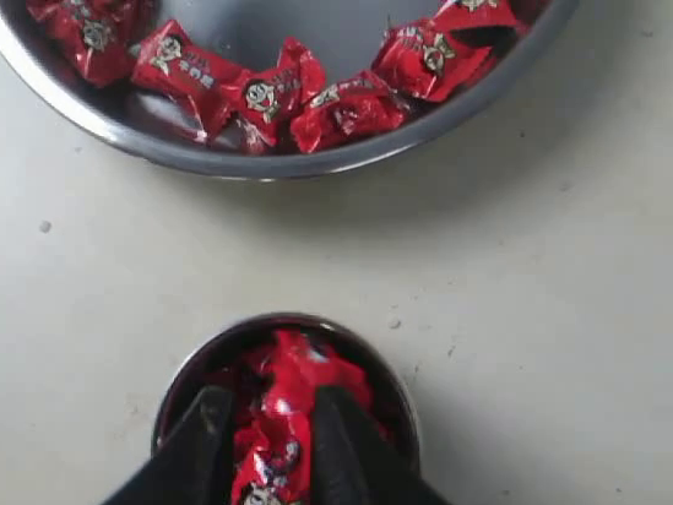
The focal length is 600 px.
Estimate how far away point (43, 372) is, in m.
0.23
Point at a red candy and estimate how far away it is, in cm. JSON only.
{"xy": [358, 107], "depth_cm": 21.6}
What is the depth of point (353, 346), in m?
0.15
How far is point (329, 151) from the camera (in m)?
0.20
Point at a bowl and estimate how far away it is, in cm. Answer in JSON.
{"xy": [233, 27], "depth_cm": 24.5}
